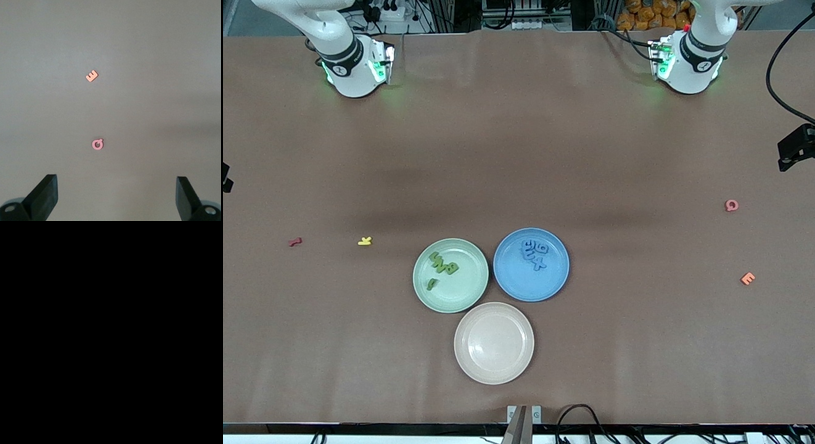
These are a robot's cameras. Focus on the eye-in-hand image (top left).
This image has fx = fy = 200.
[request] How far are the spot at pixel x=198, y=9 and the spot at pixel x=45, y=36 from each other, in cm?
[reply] About 44 centimetres
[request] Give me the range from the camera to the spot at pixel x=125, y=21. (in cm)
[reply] About 57 centimetres
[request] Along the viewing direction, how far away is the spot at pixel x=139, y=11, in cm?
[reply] About 56 centimetres
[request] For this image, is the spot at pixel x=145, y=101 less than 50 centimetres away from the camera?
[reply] Nope
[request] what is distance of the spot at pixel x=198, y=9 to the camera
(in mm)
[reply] About 534 millimetres
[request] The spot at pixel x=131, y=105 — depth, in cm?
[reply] About 60 centimetres
